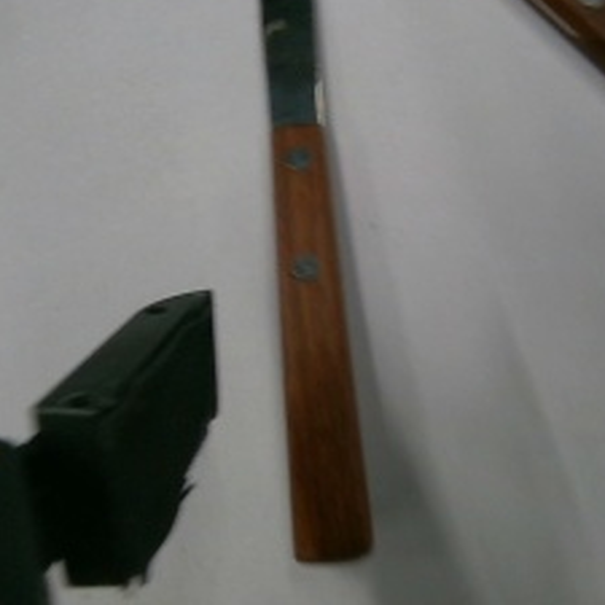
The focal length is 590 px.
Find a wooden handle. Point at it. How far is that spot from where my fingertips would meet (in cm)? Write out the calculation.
Where the fingertips would meet: at (416, 316), depth ≈ 11.2 cm
Wooden handle: at (326, 450), depth ≈ 12.9 cm
Forward = object depth - fingertip depth = 12.9 - 11.2 = 1.7 cm
Right of the fingertips ≈ -1.8 cm
Down from the fingertips ≈ 3.1 cm
Distance = √(forward² + right² + down²) = √(1.7² + (-1.8)² + 3.1²) = 4.0 cm
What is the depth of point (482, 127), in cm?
14.9
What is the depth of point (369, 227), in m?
0.144
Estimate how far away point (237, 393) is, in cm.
13.6
